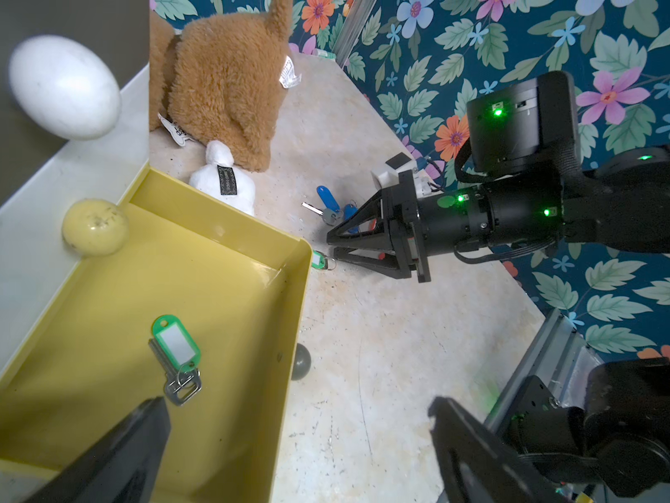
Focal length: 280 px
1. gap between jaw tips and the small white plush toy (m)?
The small white plush toy is 0.245 meters away.
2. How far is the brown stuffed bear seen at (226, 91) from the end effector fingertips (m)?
Around 0.307 meters, I'd say.
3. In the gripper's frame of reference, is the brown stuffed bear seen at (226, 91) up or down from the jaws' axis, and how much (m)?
Shift 0.097 meters up.
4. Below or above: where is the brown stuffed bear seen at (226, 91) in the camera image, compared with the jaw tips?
The brown stuffed bear seen at (226, 91) appears above the jaw tips in the camera image.
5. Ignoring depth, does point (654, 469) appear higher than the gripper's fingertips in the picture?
No.
